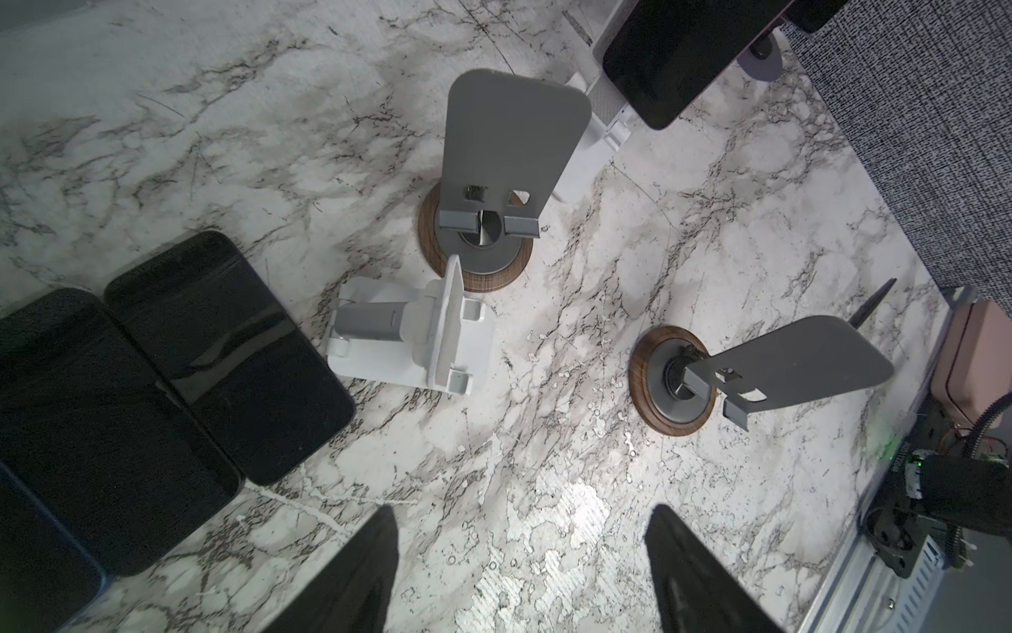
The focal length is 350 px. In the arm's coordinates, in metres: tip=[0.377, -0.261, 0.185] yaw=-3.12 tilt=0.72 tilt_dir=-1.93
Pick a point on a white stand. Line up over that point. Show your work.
White stand: pixel (409, 337)
Where the gripper would land: (443, 446)
Error right in the picture ≈ -0.029 m
Error up in the picture ≈ 0.063 m
Picture right, in the arm's axes = (cos(yaw), sin(yaw)) = (cos(-3.12), sin(-3.12)) = (-1.000, -0.022)
Picture up, in the arm's axes = (-sin(yaw), cos(yaw)) = (0.022, -1.000)
Move = error right × picture right + error up × picture up = -0.029 × (-1.000, -0.022) + 0.063 × (0.022, -1.000) = (0.030, -0.062) m
New position = tip + move = (0.377, -0.261) + (0.030, -0.062) = (0.407, -0.323) m
Distance to move = √(0.030² + (-0.062)²) = 0.069 m
Lined up before moving (within 0.02 m)? 0.069 ≥ 0.02, so no
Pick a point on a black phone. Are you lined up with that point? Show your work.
Black phone: pixel (195, 306)
Where the gripper would land: (443, 446)
Error right in the picture ≈ -0.156 m
Error up in the picture ≈ 0.085 m
Picture right, in the arm's axes = (cos(yaw), sin(yaw)) = (cos(-3.12), sin(-3.12)) = (-1.000, -0.022)
Picture up, in the arm's axes = (-sin(yaw), cos(yaw)) = (0.022, -1.000)
Move = error right × picture right + error up × picture up = -0.156 × (-1.000, -0.022) + 0.085 × (0.022, -1.000) = (0.158, -0.082) m
New position = tip + move = (0.377, -0.261) + (0.158, -0.082) = (0.535, -0.343) m
Distance to move = √(0.158² + (-0.082)²) = 0.178 m
Lined up (within 0.02 m)? 0.178 ≥ 0.02, so no
